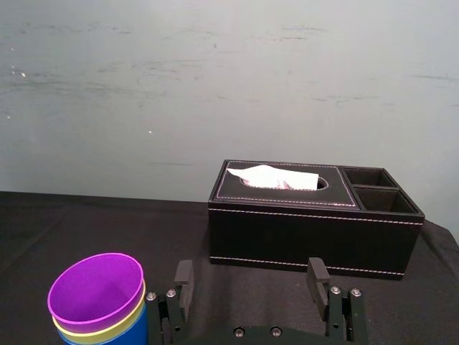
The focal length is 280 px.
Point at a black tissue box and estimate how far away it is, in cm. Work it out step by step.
Location: (359, 223)
Edge pixels: (209, 207), (420, 226)
Apparent span = √((420 − 209)² + (226 − 207)²) = 212 px
Physical span ≈ 23.5 cm
Distance from the camera = focal length × physical span / apparent span = 280 × 23.5 / 212 = 31.0 cm
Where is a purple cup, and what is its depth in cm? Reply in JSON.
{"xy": [96, 292], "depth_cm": 23.5}
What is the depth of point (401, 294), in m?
0.325
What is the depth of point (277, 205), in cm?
32.0
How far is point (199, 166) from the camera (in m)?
0.762
